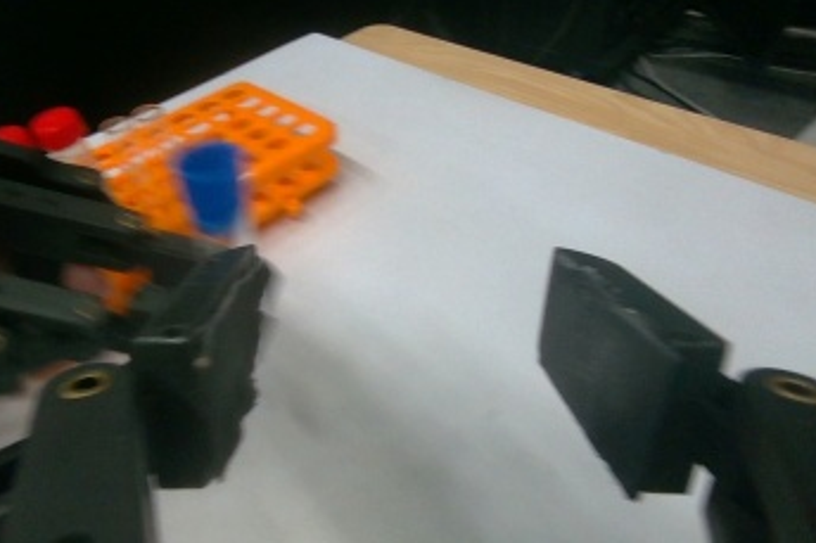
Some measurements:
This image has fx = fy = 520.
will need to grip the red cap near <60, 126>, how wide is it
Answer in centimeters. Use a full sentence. The red cap near <60, 126> is approximately 2.2 cm in width.
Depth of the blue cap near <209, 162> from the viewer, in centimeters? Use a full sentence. The range from the camera to the blue cap near <209, 162> is 11.7 cm.
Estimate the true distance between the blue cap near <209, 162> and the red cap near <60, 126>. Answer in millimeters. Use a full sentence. The blue cap near <209, 162> and the red cap near <60, 126> sit about 160 mm from each other.
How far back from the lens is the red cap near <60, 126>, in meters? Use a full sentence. The camera sees the red cap near <60, 126> at a depth of 0.235 m.
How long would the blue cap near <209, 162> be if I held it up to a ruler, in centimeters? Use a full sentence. Tip to tip, the blue cap near <209, 162> measures about 2.1 cm.
